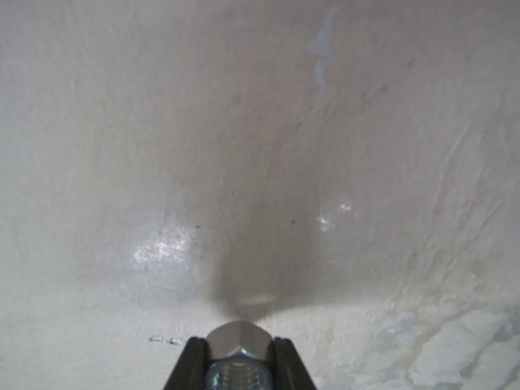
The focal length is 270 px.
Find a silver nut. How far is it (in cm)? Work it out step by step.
Pixel: (240, 342)
Endpoints: (211, 362), (272, 363)
Span in the image = √((272 − 211)² + (363 − 362)²) = 61 px
Physical span ≈ 1.9 cm
Distance = focal length × physical span ÷ span in the image = 270 × 1.9 ÷ 61 = 8.4 cm
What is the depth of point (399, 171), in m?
0.092
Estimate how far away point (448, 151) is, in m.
0.089
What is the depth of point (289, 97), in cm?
8.5
